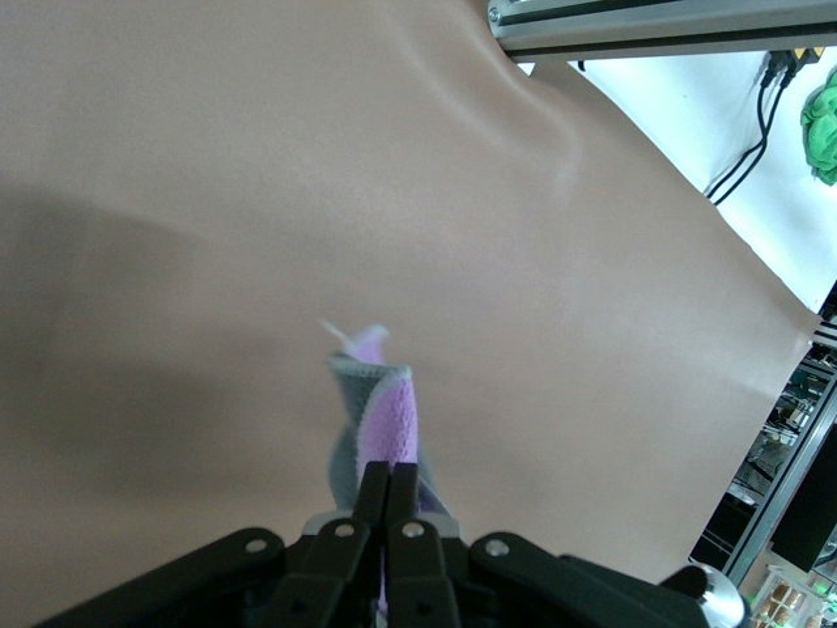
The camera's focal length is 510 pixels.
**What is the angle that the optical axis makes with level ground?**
51°

